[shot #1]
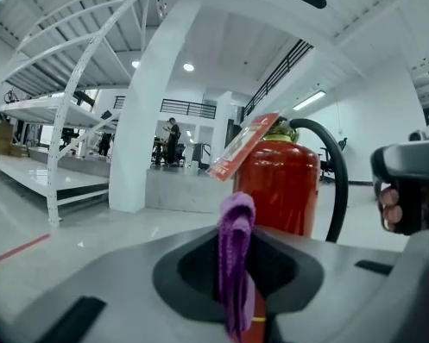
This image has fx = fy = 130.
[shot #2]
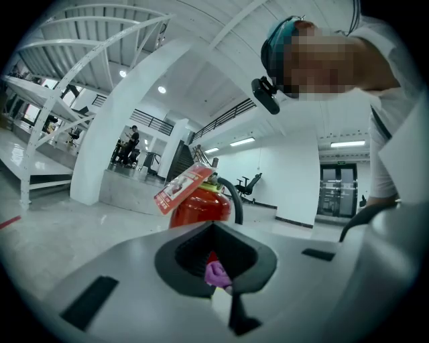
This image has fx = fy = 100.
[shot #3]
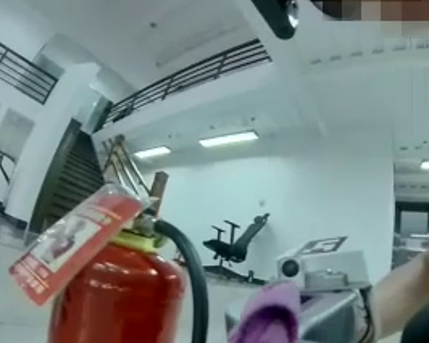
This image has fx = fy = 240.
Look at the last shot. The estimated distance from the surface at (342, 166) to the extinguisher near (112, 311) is 11.9 feet.
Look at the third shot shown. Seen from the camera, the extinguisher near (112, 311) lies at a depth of 0.6 feet.
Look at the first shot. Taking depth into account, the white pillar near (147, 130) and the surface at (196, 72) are 22.0 feet apart.
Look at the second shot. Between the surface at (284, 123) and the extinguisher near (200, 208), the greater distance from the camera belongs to the surface at (284, 123).
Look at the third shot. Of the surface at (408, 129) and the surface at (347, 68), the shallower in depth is the surface at (347, 68).
